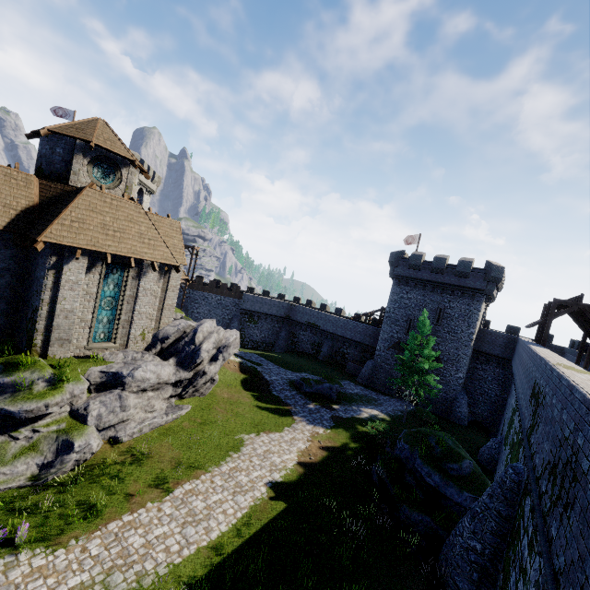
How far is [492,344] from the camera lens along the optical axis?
106 ft

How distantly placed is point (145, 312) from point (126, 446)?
24.3 ft

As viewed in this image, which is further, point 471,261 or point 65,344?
point 471,261

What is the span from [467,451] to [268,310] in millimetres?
32374

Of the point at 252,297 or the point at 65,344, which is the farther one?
the point at 252,297

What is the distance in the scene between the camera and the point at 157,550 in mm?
10836

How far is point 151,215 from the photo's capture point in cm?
2189

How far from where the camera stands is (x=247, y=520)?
13195 millimetres

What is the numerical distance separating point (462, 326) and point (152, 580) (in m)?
32.5

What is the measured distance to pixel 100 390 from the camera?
15.5 metres

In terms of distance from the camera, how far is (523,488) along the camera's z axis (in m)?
10.8

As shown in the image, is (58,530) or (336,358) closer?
(58,530)

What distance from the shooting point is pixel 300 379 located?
30.2m

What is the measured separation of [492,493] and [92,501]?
53.7 ft

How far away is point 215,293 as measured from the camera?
4791cm

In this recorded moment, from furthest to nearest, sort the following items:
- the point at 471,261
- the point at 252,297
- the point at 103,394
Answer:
1. the point at 252,297
2. the point at 471,261
3. the point at 103,394

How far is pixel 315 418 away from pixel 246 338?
2713cm

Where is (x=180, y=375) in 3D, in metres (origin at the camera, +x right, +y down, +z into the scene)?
(-7.25, 5.09, 18.62)

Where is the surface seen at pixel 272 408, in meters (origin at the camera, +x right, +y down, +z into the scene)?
(-1.87, 9.40, 24.36)

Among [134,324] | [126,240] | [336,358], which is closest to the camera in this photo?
[126,240]

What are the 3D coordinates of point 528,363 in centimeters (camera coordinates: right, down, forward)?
(1144, 336, 1444)

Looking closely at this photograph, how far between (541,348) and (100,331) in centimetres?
2534

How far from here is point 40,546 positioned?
1005 centimetres
